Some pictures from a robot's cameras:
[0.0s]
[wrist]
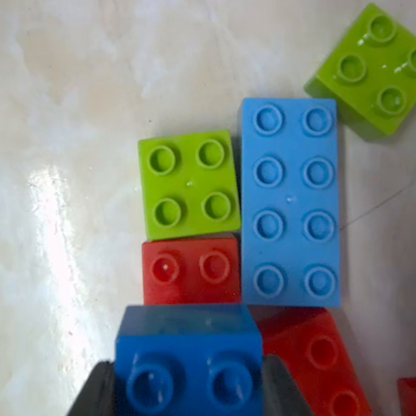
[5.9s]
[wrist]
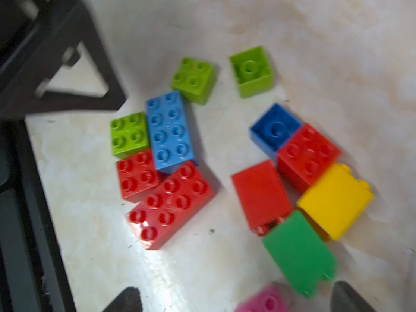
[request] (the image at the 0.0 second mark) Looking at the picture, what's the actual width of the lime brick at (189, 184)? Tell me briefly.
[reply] That'd be about 31 millimetres.
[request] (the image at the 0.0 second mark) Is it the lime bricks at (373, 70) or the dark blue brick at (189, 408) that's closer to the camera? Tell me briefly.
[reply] The closer one is the dark blue brick.
